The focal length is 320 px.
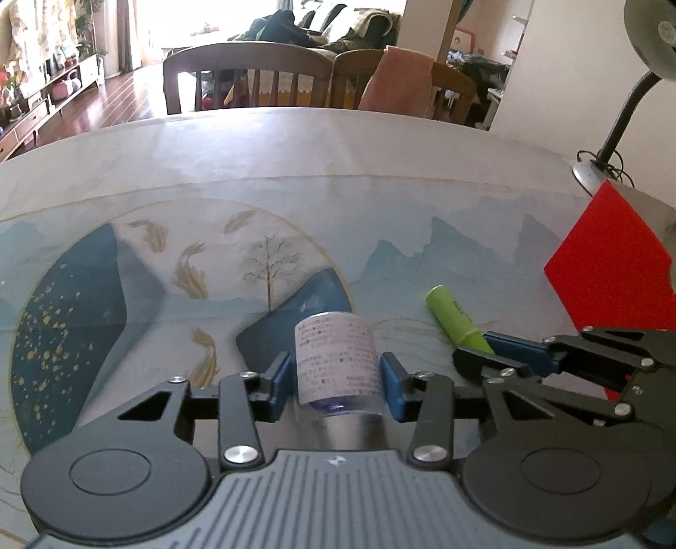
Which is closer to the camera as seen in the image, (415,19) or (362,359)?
(362,359)

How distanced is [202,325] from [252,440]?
0.415ft

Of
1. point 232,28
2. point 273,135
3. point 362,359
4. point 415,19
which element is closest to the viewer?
point 362,359

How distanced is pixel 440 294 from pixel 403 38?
6.330 ft

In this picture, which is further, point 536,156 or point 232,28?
point 232,28

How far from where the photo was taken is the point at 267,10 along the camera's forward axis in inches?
120.70

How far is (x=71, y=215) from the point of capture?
0.217 m

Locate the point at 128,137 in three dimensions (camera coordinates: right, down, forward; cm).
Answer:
(-26.1, -17.3, 31.3)

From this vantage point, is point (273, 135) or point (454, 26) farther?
point (454, 26)

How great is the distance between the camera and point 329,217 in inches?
9.96

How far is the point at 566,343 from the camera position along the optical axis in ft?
0.457

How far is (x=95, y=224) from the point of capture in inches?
8.42

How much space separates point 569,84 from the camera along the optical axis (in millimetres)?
617

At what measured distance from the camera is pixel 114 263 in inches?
7.57

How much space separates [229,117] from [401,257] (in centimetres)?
29.3

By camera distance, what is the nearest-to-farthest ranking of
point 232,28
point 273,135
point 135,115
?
point 273,135
point 135,115
point 232,28

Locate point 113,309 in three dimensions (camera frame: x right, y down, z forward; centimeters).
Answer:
(-14.4, 2.2, 17.0)

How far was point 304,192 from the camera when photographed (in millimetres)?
271

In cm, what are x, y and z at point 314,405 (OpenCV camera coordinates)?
(-0.9, 5.0, 11.7)

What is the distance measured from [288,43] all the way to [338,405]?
2.062m

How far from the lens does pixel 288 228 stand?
0.239 m

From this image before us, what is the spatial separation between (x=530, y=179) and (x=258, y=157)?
1.193ft

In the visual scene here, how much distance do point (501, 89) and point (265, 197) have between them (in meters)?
3.474
